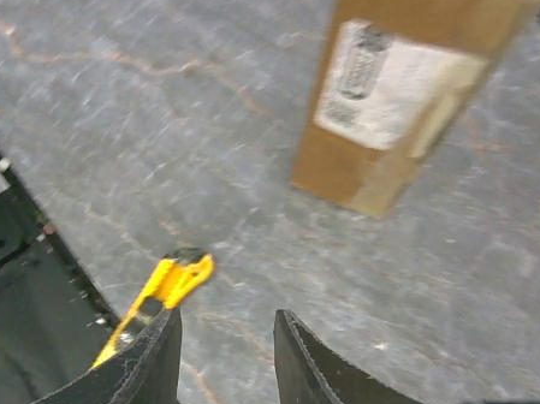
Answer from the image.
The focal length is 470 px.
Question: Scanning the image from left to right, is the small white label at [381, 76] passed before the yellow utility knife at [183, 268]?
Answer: no

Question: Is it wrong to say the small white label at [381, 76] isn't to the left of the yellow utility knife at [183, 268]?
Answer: no

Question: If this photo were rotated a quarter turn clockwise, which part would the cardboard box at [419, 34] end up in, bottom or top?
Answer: bottom

